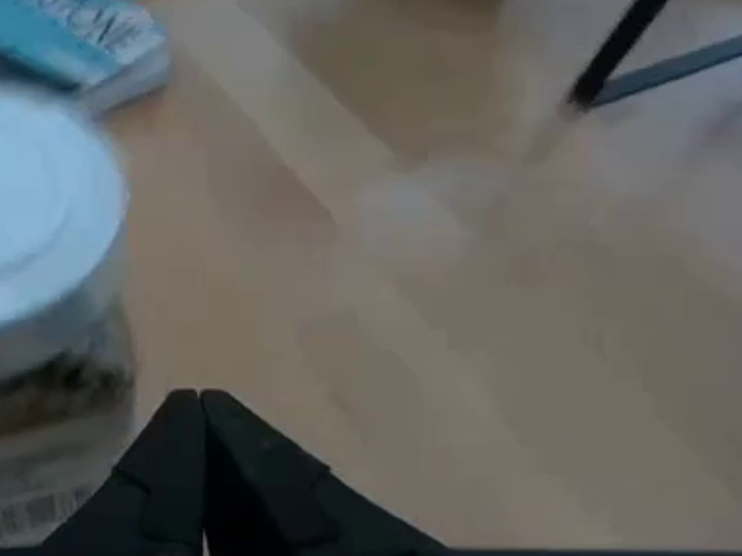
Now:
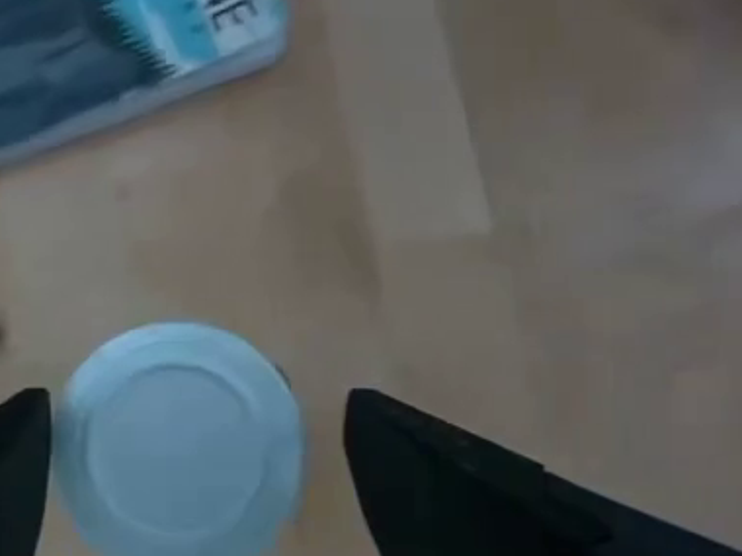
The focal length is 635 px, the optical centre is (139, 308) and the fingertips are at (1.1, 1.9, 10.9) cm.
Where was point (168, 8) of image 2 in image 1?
[65, 46]
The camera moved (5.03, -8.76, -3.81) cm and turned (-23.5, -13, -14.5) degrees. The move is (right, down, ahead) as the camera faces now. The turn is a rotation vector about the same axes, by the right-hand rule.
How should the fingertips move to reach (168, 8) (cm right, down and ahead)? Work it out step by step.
Match in image 1: (65, 46)
Lens distortion: small
Without the rotation = (65, 46) rotated by (23.5, 13, 14.5) degrees = (343, -347)
Parallax in y = -347 - 8 = -355 px
Pixels from centre = -347 - 308 = -655 px
Depth = (focal length * move down - pixels from centre * move ahead) / parallax = (635 * (-8.76) - (-655) * (-3.81)) / (-355) = (-5562.6 - 2495.55) / (-355) = -8058.15 / (-355) = 22.7 cm
Right of the camera = (x - centre x) * depth / focal length = (168 - 139) * 22.7 / 635 = 1.0 cm
Down from the camera = (y - centre y) * depth / focal length = (8 - 308) * 22.7 / 635 = -10.7 cm
From the fingertips = (right, down, depth) - fingertips = (1.0, -10.7, 22.7) - (1.1, 1.9, 10.9) = (-0.1, -12.6, 11.8) cm
Would closing now pinch that exact spot? no
